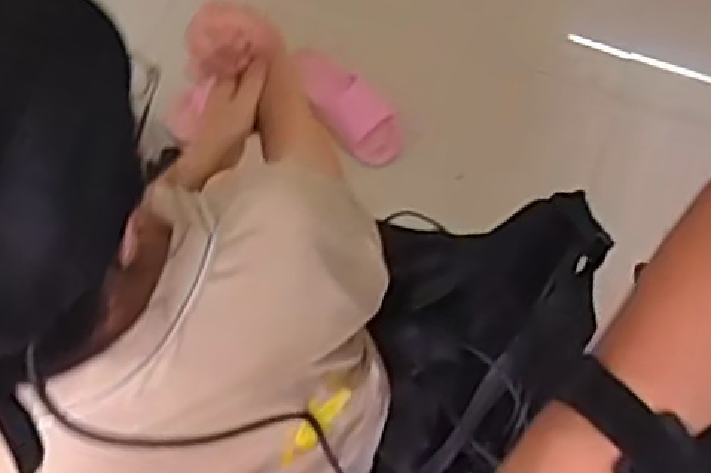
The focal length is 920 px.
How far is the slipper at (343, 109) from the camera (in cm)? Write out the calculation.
Opposite edges: (306, 51), (389, 164)
Real span parallel to the image plane ≈ 22.5 cm
Span in pixels = √((389 − 306)² + (164 − 51)²) = 140 px
Depth = focal length × real span / span in pixels = 920 × 22.5 / 140 = 147.9 cm
